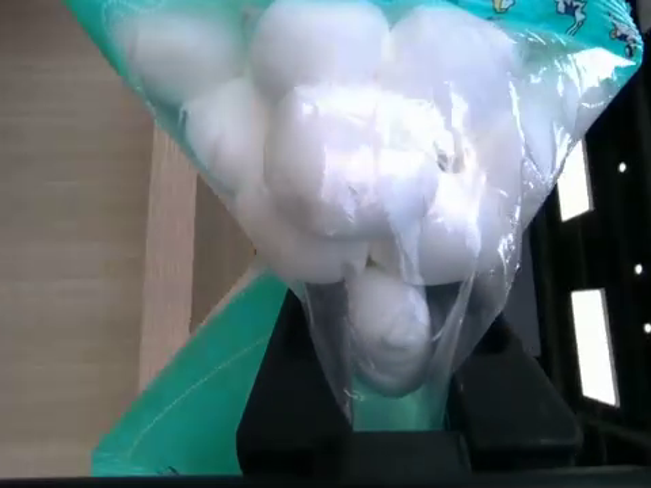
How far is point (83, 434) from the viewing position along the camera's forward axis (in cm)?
32.7

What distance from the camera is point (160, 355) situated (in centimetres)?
19.0

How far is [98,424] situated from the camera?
331 mm

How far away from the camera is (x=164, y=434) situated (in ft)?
0.368
